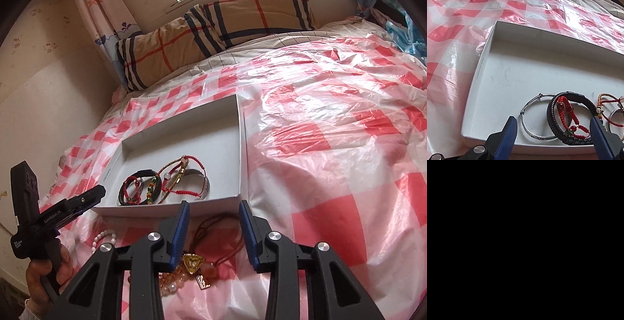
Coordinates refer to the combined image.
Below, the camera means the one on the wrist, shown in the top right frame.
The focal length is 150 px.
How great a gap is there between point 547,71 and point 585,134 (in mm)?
108

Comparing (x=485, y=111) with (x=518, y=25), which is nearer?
(x=485, y=111)

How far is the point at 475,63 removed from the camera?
0.676ft

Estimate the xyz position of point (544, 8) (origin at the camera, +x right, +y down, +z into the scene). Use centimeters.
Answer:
(5.1, -21.4, 42.9)

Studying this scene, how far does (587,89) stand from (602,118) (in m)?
0.053

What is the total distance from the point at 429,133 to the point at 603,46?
37.7 cm

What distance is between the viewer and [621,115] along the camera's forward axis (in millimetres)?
206

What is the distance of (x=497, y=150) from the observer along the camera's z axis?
7.9cm

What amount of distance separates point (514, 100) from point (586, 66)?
5.99 inches

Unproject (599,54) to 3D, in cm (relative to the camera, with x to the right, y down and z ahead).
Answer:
(14.0, -4.9, 26.6)

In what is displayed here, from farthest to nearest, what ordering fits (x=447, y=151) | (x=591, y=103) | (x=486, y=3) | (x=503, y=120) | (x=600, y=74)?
(x=486, y=3) → (x=600, y=74) → (x=591, y=103) → (x=503, y=120) → (x=447, y=151)

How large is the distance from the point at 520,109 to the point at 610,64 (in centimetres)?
21.4

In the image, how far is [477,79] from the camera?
0.167 m

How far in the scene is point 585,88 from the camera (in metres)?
0.228

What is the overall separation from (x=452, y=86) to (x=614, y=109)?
0.766 feet

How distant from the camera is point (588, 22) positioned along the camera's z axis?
17.07 inches

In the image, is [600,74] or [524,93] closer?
[524,93]

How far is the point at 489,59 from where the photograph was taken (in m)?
0.222

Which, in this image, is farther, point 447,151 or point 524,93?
point 524,93

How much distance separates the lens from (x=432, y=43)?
21.1 centimetres

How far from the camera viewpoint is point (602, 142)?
0.078 meters

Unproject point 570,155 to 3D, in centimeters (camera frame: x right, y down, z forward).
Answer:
(4.7, 8.4, 15.2)

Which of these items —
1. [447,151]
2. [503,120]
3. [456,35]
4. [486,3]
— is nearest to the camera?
[447,151]
